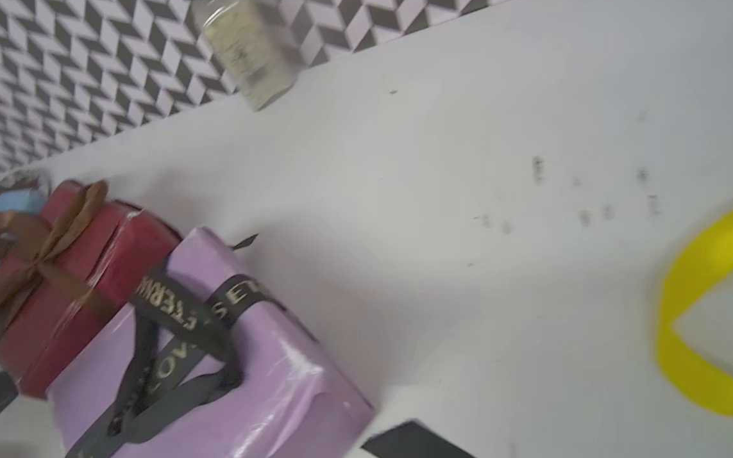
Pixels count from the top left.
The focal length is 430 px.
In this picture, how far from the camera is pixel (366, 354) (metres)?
Close to 0.253 m.
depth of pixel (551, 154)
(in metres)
Pixel (551, 154) sits about 0.300 m away.
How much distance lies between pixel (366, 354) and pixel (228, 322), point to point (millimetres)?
I get 89 mm.
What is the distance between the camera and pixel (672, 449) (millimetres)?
Maybe 194 mm.
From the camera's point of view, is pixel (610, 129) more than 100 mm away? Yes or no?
Yes
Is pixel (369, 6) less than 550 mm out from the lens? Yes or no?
Yes
